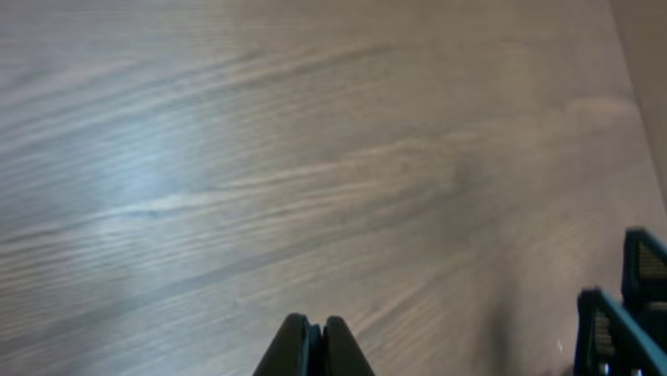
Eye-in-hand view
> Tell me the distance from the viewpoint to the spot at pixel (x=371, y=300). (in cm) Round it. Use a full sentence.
The estimated depth of the spot at pixel (x=371, y=300) from the camera is 45 cm.
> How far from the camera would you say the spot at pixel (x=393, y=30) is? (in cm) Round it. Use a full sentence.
The z-distance from the camera to the spot at pixel (x=393, y=30) is 51 cm.
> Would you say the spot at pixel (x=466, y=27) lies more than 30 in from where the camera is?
nope
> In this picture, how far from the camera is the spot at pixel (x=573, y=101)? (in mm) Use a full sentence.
From where the picture was taken, the spot at pixel (x=573, y=101) is about 715 mm away.
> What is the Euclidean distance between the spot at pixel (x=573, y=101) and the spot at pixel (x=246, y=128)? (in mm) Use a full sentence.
The spot at pixel (x=246, y=128) lies at a distance from the spot at pixel (x=573, y=101) of about 587 mm.
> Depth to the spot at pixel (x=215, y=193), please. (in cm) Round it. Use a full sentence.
Along the camera's viewing axis, the spot at pixel (x=215, y=193) is 37 cm out.
